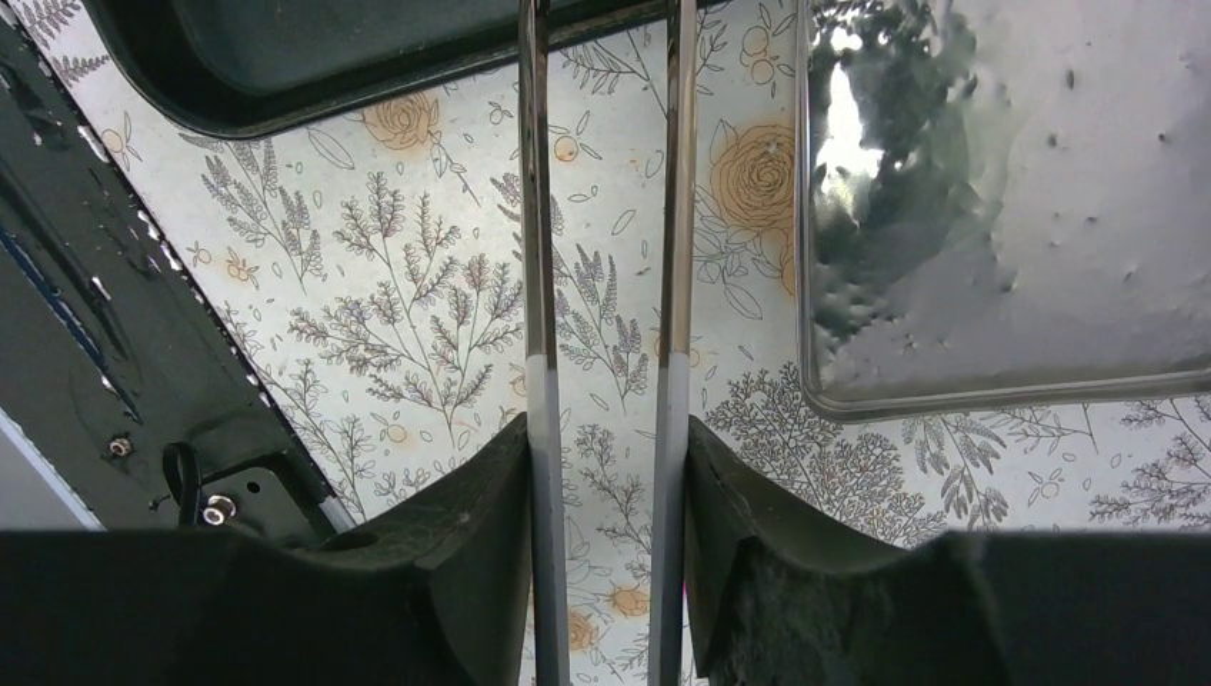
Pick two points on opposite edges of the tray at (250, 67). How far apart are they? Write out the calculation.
Actual span ≈ 12.3 cm
Edge pixels: (122, 69), (486, 69)
Apparent span = 486 − 122 = 364 px
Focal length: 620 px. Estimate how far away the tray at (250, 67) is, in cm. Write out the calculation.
Depth = focal length × actual span / apparent span = 620 × 12.3 / 364 = 21.0 cm
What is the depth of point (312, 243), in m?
0.251
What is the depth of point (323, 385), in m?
0.275
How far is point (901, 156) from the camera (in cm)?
22.7
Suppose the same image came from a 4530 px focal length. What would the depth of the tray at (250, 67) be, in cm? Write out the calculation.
Depth = focal length × actual span / apparent span = 4530 × 12.3 / 364 = 153.1 cm
